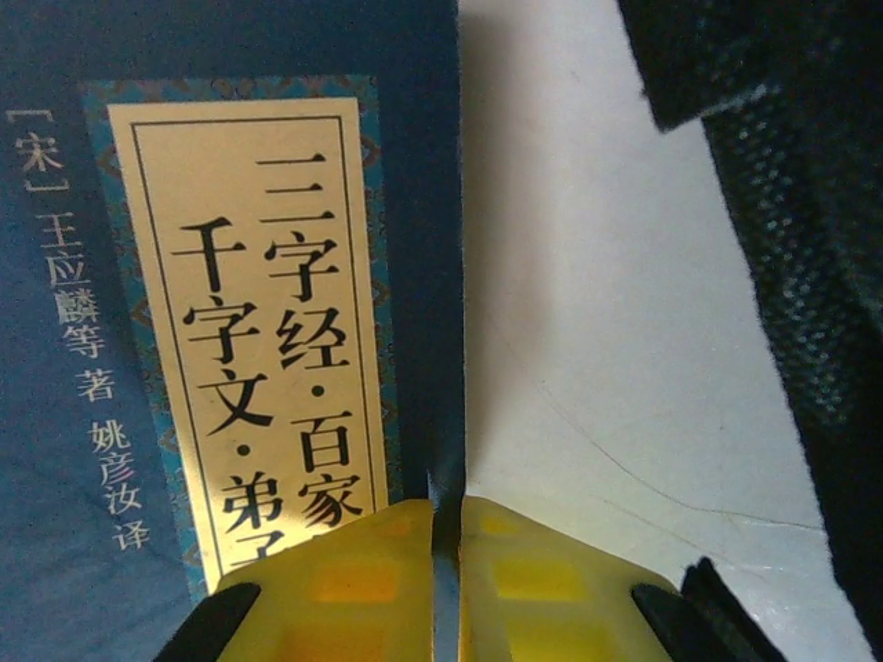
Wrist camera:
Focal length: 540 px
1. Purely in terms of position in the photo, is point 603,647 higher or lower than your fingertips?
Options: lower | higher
lower
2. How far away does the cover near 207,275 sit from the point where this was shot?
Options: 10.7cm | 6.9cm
6.9cm
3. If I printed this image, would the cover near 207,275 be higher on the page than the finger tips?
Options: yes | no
yes
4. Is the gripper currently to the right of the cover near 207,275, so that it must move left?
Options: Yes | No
Yes
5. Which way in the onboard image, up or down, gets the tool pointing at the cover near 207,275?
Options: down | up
up
